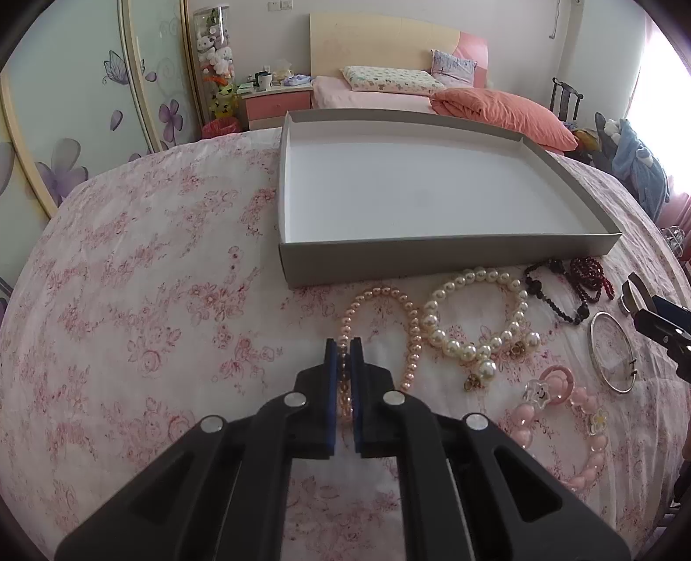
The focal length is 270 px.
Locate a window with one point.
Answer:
(660, 83)

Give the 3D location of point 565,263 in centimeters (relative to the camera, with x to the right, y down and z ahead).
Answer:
(18.5, -1.4, 17.0)

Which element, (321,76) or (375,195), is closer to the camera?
(375,195)

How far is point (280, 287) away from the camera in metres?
0.148

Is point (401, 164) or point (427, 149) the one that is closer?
point (401, 164)

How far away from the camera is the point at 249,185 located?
20.8 cm

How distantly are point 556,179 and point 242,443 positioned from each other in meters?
0.384

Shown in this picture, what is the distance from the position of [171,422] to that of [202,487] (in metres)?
0.079

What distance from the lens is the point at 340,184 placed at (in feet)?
0.681

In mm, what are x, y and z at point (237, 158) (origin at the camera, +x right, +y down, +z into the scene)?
(-109, -124, 239)

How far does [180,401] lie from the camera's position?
0.104 metres

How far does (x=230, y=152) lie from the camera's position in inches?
9.75

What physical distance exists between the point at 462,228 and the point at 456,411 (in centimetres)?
13.0

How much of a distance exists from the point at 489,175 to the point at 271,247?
0.757 ft

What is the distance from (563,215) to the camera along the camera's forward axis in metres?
0.214

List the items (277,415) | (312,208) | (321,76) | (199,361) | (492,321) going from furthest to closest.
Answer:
1. (321,76)
2. (312,208)
3. (492,321)
4. (199,361)
5. (277,415)

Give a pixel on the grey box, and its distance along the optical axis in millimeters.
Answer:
[449,253], 139 millimeters

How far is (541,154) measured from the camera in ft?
0.845

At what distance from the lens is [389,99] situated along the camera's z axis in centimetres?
124.3
